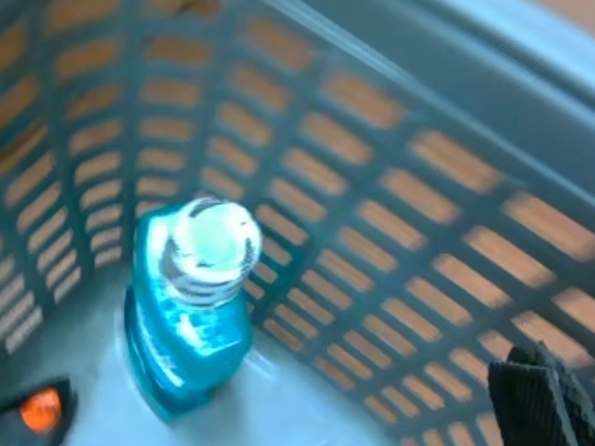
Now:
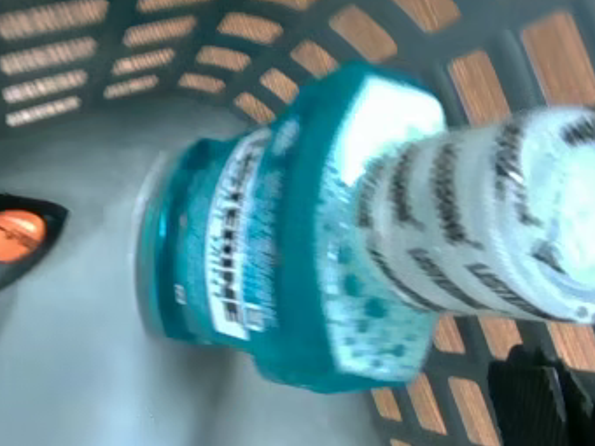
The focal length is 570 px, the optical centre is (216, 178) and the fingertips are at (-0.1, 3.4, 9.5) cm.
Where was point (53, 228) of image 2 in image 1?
[64, 391]
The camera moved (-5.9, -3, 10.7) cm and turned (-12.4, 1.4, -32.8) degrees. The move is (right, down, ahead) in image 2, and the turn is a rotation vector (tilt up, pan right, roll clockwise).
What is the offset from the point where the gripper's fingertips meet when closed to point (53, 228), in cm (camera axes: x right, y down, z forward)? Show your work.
Same point in image 1: (64, 391)
Lens distortion: small
Corrected for the turn = (64, 391) rotated by (12.4, -1.4, 32.8) degrees = (0, 152)
Parallax in y = 152 - 228 = -76 px
Pixels from centre = 152 - 178 = -26 px
Depth = (focal length * move down - pixels from centre * move ahead) / parallax = (570 * (-3) - (-26) * 10.7) / (-76) = (-1710 - (-278.2)) / (-76) = -1431.8 / (-76) = 18.8 cm
Right of the camera = (x - centre x) * depth / focal length = (53 - 216) * 18.8 / 570 = -5.4 cm
Down from the camera = (y - centre y) * depth / focal length = (228 - 178) * 18.8 / 570 = 1.6 cm
From the fingertips = (right, down, depth) - fingertips = (-5.4, 1.6, 18.8) - (-0.1, 3.4, 9.5) = (-5.3, -1.8, 9.3) cm
Between the fingers? no
